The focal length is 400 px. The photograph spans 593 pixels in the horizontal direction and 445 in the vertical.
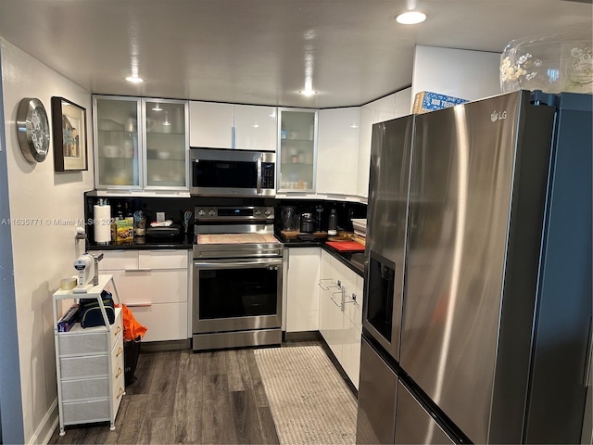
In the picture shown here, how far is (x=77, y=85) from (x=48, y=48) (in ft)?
3.14

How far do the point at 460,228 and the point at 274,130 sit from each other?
2.68 meters

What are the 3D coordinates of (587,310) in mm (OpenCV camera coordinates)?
(770, 231, 1049)

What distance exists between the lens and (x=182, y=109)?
343cm

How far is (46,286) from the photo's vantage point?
2.33m

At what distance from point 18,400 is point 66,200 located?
125 centimetres

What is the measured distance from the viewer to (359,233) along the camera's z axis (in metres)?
3.50

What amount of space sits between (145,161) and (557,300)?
10.4 feet

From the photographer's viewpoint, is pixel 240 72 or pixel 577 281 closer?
pixel 577 281

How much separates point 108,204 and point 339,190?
2057 mm

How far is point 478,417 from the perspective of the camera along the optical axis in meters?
1.09

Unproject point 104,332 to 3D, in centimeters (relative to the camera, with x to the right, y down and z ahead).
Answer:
(-115, 65, 237)

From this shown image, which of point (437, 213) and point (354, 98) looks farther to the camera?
point (354, 98)

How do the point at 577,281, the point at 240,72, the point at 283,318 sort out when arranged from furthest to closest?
the point at 283,318, the point at 240,72, the point at 577,281

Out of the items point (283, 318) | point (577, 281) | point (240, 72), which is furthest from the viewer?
point (283, 318)

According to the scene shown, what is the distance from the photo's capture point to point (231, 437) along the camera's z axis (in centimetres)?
236

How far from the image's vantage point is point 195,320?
11.0ft

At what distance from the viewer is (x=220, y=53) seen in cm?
203

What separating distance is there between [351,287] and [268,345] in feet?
3.86

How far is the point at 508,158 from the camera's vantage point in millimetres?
991

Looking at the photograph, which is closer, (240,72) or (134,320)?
(240,72)

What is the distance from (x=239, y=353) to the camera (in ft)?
11.2

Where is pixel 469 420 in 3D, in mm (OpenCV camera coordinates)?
(494, 566, 1135)
